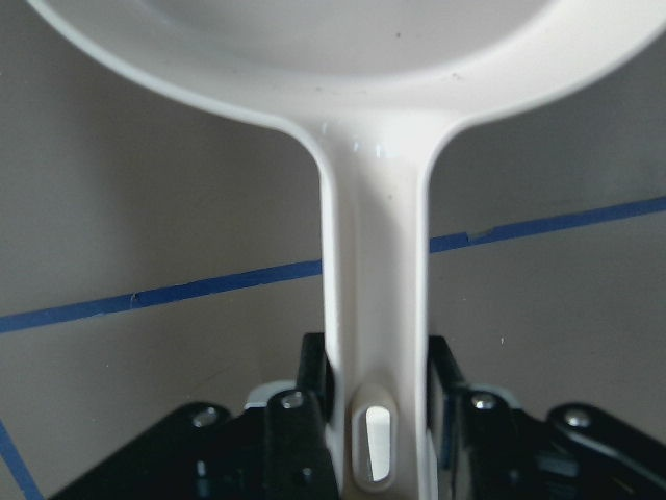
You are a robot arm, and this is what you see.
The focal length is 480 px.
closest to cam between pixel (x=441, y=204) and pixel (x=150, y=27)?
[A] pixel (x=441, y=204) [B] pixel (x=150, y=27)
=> [B] pixel (x=150, y=27)
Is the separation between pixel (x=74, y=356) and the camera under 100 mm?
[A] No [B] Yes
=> [A] No
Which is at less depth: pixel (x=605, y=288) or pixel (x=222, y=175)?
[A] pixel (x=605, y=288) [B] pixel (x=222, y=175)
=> [B] pixel (x=222, y=175)
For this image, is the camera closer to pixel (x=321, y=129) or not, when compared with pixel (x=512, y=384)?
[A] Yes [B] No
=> [A] Yes
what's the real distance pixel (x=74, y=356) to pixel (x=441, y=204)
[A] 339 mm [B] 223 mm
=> [B] 223 mm
